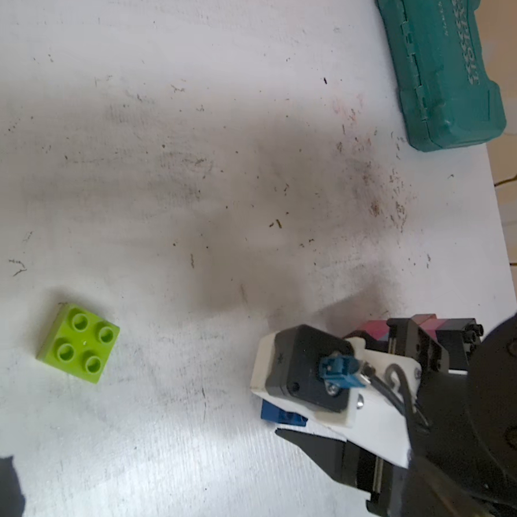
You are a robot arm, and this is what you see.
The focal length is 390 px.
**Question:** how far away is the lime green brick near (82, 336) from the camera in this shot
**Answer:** About 8.2 inches.

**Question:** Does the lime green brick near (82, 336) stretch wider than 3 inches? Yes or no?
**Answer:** No.

